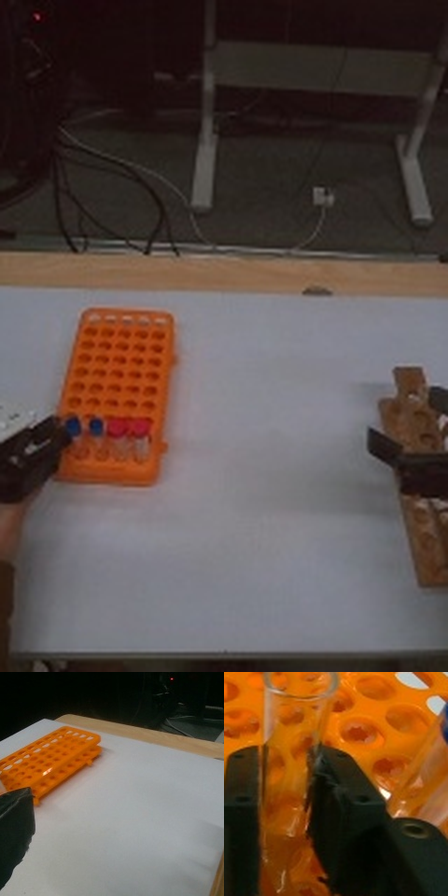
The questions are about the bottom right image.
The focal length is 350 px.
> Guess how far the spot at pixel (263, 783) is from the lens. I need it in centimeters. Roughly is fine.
Approx. 8cm
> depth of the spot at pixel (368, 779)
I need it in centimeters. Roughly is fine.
Approx. 9cm
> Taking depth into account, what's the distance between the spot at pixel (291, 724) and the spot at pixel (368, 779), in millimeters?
Approx. 26mm
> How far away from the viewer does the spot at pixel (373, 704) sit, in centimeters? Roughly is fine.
Approx. 16cm
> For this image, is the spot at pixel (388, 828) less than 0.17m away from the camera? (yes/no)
Yes
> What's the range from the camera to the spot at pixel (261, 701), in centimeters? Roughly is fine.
Approx. 15cm
